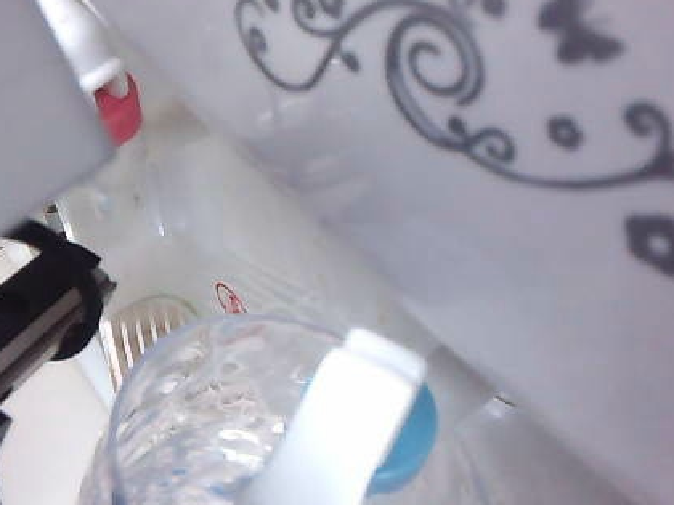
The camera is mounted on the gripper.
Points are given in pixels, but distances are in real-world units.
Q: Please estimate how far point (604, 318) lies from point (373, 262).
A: approx. 3.6 cm
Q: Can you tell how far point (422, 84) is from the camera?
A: approx. 7.7 cm
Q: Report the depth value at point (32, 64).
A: approx. 6.1 cm
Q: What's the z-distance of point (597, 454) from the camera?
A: approx. 8.8 cm
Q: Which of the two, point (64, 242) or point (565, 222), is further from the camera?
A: point (64, 242)
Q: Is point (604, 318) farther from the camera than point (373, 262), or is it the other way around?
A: point (373, 262)
